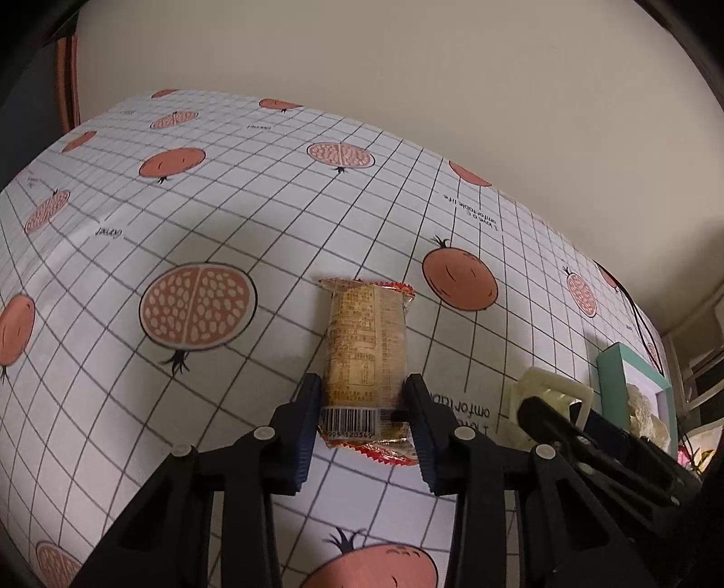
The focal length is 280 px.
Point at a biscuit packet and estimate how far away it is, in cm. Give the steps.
Pixel: (365, 368)
Opposite edges: (324, 371), (406, 371)
Span in the image = 406 - 324 = 82 px
Physical span ≈ 3.5 cm
Distance = focal length * physical span / span in the image = 280 * 3.5 / 82 = 12.0 cm
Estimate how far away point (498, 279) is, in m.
0.216
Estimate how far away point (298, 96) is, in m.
0.323
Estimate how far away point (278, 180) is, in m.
0.211
